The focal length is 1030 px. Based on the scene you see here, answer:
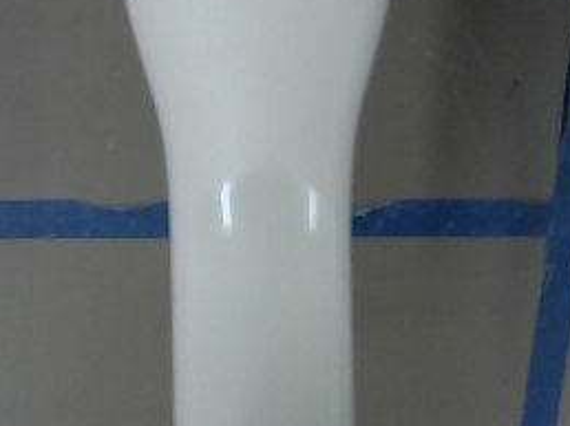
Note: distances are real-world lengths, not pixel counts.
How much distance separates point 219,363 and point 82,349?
145 millimetres

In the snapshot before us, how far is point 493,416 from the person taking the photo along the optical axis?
0.913 ft

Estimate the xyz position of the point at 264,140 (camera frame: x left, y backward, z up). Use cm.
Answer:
(0.2, -11.8, 0.8)

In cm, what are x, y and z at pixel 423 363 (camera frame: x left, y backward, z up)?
(-3.6, -27.1, -3.9)

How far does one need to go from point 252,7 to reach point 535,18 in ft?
0.481

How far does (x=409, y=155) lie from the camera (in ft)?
0.831

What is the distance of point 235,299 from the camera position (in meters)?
0.119

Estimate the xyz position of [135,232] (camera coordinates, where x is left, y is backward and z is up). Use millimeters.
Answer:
(37, -250, -5)

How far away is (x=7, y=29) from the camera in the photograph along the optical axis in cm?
23.1

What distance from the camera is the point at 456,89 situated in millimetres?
250

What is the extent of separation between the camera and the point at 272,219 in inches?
4.66

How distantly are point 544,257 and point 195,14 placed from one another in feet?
0.560

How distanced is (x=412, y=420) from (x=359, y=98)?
0.167 metres

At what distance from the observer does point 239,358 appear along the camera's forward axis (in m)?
0.119

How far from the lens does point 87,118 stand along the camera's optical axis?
240mm

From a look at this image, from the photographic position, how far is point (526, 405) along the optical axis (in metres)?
0.278
